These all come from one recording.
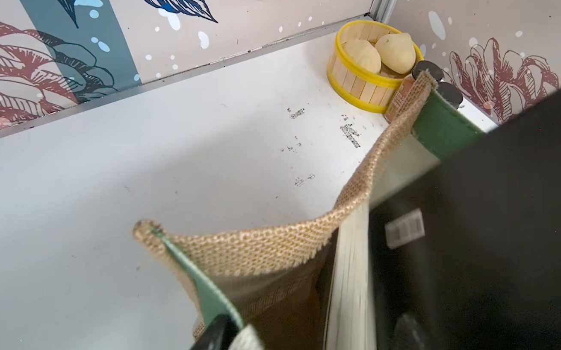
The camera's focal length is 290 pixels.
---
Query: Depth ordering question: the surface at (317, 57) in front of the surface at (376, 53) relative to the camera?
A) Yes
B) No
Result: B) No
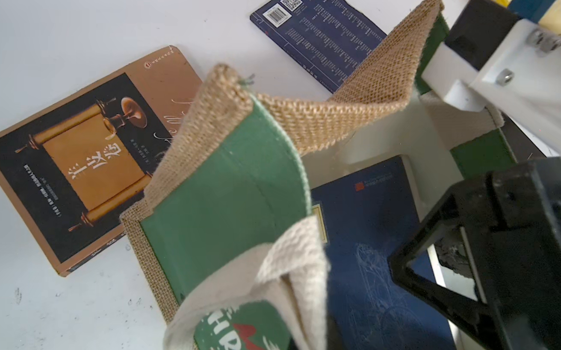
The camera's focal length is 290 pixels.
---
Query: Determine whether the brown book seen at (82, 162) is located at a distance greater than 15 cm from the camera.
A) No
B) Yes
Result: B) Yes
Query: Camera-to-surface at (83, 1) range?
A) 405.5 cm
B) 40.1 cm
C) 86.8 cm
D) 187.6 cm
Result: B) 40.1 cm
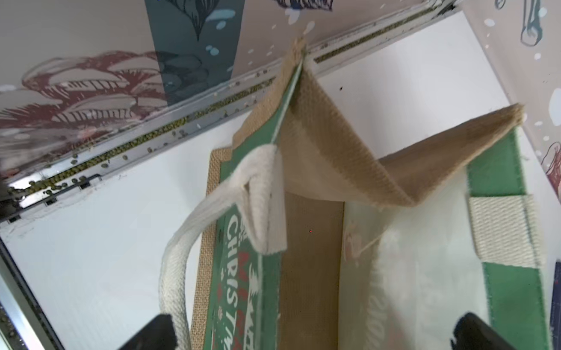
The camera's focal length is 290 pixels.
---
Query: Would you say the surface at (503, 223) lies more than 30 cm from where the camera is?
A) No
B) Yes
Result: A) No
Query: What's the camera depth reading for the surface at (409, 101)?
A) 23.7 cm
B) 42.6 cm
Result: B) 42.6 cm
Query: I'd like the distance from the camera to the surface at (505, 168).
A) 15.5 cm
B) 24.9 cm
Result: A) 15.5 cm
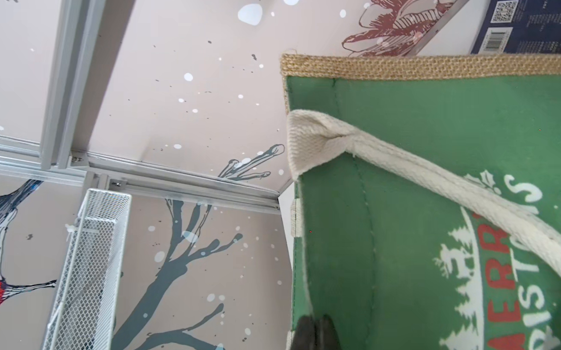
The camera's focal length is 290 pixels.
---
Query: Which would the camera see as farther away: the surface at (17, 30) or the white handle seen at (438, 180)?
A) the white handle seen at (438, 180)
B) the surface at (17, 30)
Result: B) the surface at (17, 30)
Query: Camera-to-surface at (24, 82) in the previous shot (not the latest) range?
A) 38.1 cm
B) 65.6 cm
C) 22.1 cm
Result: C) 22.1 cm
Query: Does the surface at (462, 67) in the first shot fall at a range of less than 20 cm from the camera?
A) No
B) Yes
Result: A) No
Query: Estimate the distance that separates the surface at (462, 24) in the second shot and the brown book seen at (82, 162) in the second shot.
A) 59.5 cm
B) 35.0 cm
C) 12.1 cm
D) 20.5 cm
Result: B) 35.0 cm
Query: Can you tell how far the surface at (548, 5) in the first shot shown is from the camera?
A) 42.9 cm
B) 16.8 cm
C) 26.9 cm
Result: A) 42.9 cm
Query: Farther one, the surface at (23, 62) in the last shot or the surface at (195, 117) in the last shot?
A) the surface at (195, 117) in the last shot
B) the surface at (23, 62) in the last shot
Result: A) the surface at (195, 117) in the last shot
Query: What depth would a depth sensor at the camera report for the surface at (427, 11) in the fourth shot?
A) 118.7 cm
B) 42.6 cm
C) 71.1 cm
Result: B) 42.6 cm
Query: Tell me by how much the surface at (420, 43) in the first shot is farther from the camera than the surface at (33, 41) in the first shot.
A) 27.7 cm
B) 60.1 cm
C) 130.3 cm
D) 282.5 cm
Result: A) 27.7 cm
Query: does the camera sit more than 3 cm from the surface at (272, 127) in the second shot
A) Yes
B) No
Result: A) Yes
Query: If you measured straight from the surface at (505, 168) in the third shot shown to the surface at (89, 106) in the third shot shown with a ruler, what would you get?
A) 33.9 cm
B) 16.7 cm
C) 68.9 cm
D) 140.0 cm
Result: A) 33.9 cm
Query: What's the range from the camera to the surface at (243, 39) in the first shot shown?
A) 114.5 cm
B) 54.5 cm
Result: B) 54.5 cm
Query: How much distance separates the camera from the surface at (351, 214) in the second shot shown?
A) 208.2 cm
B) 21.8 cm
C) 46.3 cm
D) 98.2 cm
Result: B) 21.8 cm
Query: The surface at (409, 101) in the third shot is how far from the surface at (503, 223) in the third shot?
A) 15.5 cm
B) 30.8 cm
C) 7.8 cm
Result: B) 30.8 cm
